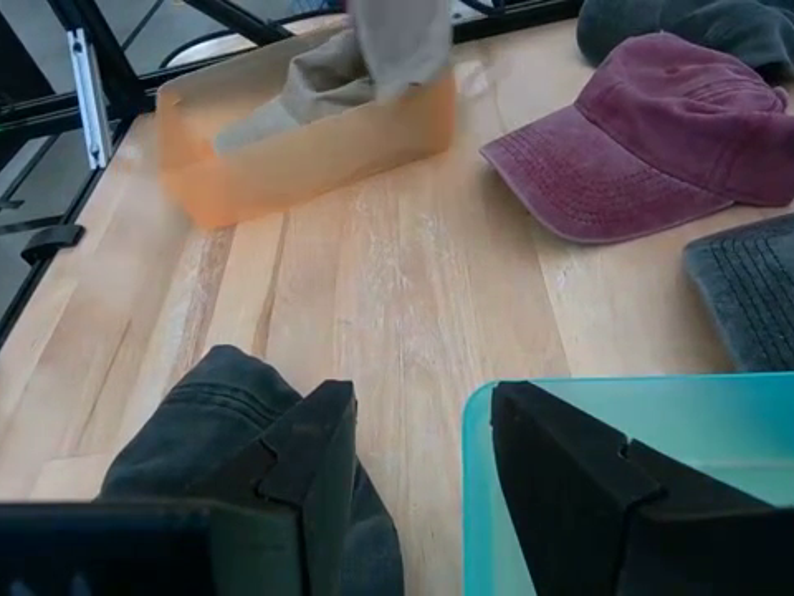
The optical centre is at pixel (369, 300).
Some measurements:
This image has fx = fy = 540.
I need the 3D location of the dark hat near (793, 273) in the camera's coordinate frame (x forward, y left, z up). What is it in m? -> (0.262, -0.209, 0.014)
Find the displacement vector from the gripper fingertips to the stitched brim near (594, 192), in m, with components along the camera axes, x forward, y left, z up. -> (0.232, -0.132, 0.088)
